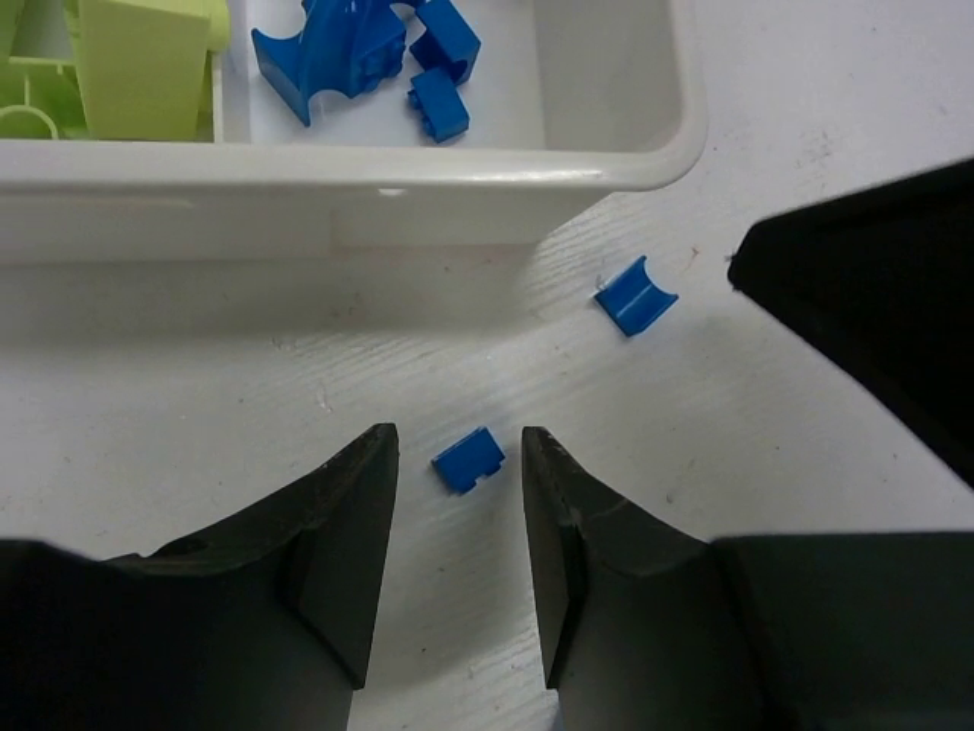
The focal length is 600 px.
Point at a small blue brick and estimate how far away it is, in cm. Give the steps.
Pixel: (475, 457)
Edges: (443, 480), (497, 444)
Size in pixels = sqrt((497 - 443)^2 + (480 - 444)^2) = 65 px
True size ≈ 1.7 cm
Depth = focal length * true size / size in pixels = 600 * 1.7 / 65 = 15.7 cm
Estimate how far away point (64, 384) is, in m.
0.140
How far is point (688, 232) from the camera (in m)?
0.179
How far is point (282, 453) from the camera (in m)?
0.149
